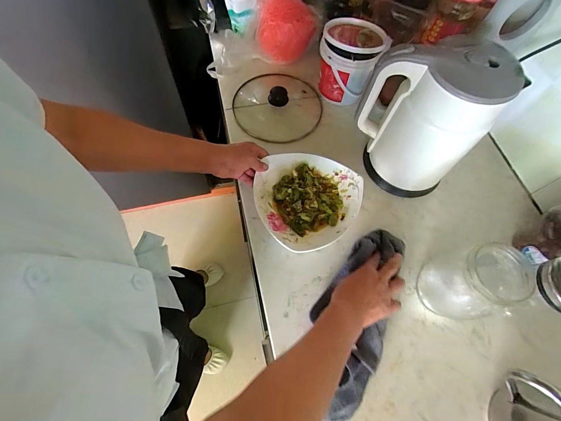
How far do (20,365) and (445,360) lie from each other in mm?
525

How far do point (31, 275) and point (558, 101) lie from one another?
0.788 meters

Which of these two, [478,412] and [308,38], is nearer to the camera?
[478,412]

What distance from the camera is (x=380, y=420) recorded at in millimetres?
418

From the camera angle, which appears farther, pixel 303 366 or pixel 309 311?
pixel 309 311

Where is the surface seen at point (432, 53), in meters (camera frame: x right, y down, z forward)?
(0.209, -0.216, 0.395)

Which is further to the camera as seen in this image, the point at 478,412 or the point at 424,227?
the point at 424,227

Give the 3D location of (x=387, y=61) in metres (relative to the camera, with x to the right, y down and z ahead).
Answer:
(0.156, -0.217, 0.418)

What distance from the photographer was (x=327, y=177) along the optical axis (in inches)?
21.99

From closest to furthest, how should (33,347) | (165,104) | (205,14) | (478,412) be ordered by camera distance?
(33,347), (478,412), (205,14), (165,104)

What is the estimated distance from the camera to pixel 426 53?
0.396 meters

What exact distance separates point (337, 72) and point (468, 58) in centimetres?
24.3

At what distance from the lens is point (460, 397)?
0.434 metres

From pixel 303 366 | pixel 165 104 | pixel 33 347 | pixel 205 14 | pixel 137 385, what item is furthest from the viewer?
pixel 165 104

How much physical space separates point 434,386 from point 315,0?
81.9 centimetres

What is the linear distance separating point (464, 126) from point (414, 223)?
0.657ft

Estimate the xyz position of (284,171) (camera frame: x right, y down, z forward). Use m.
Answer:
(0.008, -0.076, 0.553)

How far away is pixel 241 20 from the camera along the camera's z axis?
676 mm

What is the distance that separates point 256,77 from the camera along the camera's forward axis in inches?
26.88

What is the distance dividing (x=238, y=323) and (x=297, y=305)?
2.534 ft

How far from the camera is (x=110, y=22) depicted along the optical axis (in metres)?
0.685

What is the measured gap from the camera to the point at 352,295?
1.322ft

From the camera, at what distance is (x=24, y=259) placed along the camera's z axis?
16.2 cm
